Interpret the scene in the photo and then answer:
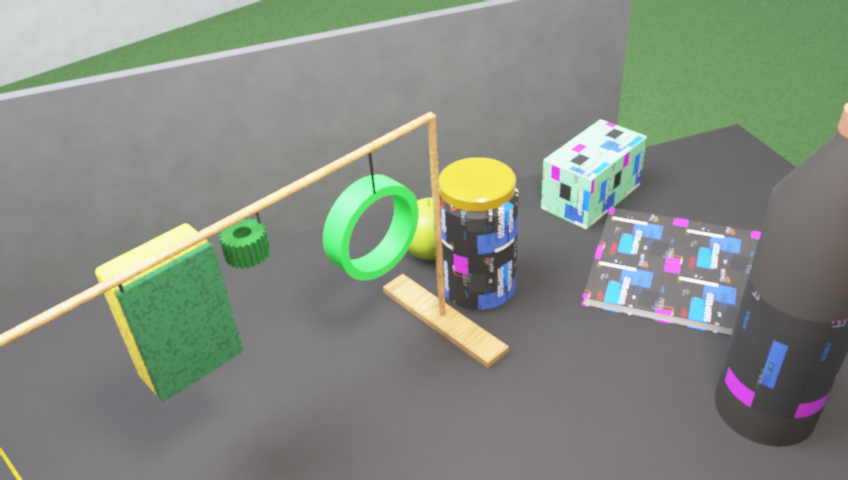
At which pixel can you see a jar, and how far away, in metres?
(479, 232), 0.752 metres

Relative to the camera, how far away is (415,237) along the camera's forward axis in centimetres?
85.6

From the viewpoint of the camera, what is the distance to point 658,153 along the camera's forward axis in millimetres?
1043

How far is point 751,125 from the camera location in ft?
7.988

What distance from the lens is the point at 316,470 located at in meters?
0.680

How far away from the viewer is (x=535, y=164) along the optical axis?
143.6 cm

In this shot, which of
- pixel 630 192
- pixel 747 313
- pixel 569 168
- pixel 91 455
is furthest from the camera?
pixel 630 192

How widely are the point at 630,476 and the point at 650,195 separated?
0.421 meters

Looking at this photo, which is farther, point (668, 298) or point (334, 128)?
point (334, 128)

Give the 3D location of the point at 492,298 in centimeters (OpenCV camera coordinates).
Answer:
(7.3, 6.2, 81.1)

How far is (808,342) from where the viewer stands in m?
0.590

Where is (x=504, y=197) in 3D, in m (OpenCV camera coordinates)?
(0.078, -0.041, 0.740)

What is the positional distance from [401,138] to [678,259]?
1.926ft

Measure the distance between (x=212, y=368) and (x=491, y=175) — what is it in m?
0.328

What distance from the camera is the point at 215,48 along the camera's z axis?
3117 millimetres

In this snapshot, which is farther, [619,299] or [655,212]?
[655,212]

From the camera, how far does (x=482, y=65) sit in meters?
1.271

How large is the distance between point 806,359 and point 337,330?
1.469 feet
